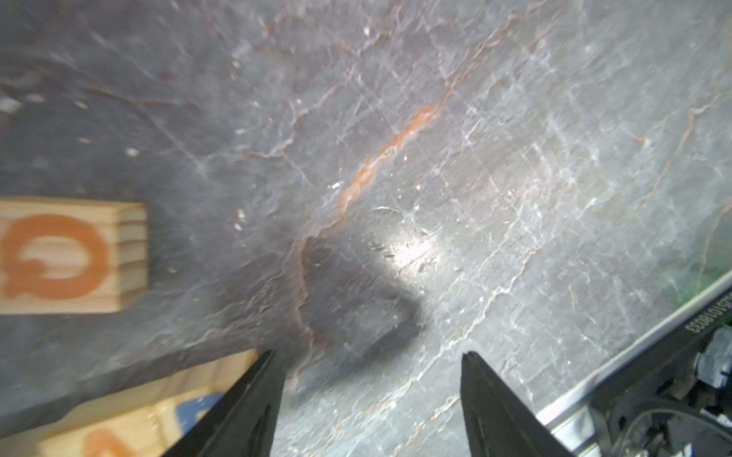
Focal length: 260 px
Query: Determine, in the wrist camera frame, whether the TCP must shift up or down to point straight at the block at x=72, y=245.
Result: up
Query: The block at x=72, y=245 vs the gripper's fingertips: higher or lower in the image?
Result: higher
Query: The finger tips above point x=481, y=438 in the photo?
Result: yes
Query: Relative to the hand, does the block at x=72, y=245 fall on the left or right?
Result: left
